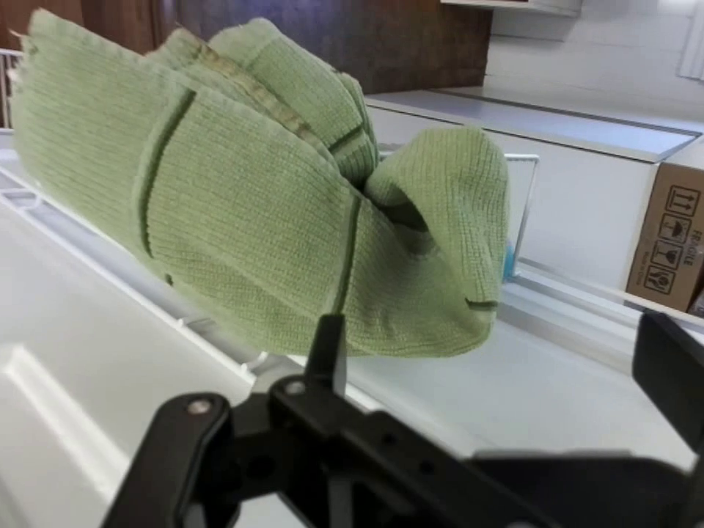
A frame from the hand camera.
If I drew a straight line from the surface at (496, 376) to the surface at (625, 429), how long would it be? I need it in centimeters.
8.0 centimeters
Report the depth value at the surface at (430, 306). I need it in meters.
0.239 meters
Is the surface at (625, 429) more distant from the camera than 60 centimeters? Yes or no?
No
